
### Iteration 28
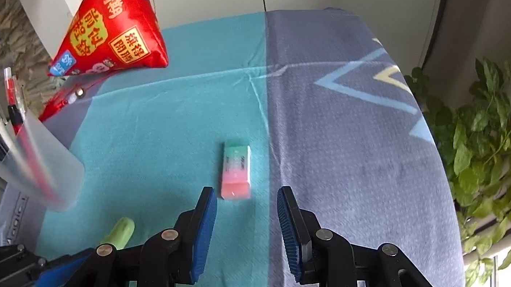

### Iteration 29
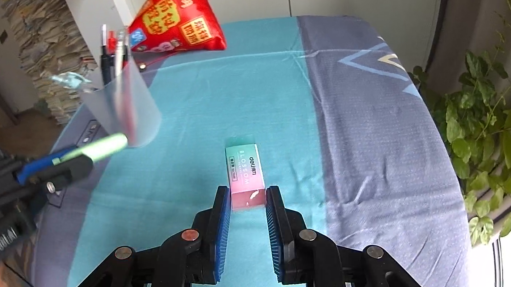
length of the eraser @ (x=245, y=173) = 39 mm
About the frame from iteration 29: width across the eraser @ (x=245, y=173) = 20 mm
